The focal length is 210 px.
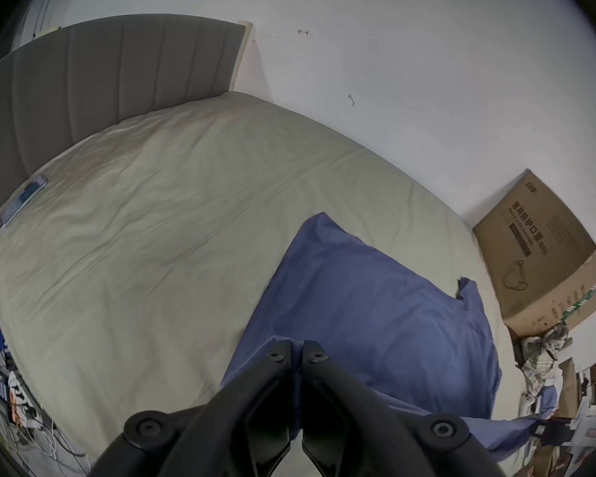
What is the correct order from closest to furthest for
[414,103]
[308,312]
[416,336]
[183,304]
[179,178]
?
[183,304] → [308,312] → [416,336] → [179,178] → [414,103]

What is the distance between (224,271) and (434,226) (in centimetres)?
68.8

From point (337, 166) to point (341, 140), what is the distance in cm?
28.0

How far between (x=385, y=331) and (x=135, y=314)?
1.180 feet

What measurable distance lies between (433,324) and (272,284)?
335mm

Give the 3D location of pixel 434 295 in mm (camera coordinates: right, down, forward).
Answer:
(311, 124, 399)

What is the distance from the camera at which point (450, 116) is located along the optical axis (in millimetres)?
657

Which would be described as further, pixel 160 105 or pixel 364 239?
pixel 160 105

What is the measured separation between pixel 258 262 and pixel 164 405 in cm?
22.6

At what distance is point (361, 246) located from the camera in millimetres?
400

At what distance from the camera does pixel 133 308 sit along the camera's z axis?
192mm

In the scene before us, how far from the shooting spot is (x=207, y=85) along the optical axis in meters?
0.692

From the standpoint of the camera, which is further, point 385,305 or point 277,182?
point 277,182

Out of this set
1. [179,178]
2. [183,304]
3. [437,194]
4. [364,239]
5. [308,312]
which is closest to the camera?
[183,304]

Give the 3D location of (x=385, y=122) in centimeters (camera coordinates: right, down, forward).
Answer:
(38.7, -52.5, 80.1)

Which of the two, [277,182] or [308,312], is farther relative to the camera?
[277,182]

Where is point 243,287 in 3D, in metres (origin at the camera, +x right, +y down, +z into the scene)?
(-0.072, 0.065, 0.267)

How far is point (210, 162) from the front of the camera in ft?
1.353

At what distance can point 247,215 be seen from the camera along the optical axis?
35.2cm

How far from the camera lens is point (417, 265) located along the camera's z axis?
444mm

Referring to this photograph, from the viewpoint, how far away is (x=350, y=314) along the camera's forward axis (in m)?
0.297

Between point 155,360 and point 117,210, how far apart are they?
0.247 metres

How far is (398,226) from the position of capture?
51.8cm
